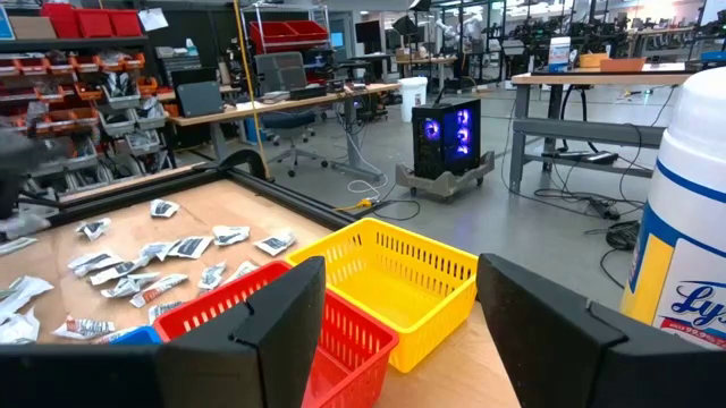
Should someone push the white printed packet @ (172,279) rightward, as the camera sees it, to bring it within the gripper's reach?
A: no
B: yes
B: yes
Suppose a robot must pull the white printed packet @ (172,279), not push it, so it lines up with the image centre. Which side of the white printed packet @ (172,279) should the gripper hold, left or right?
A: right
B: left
A: right
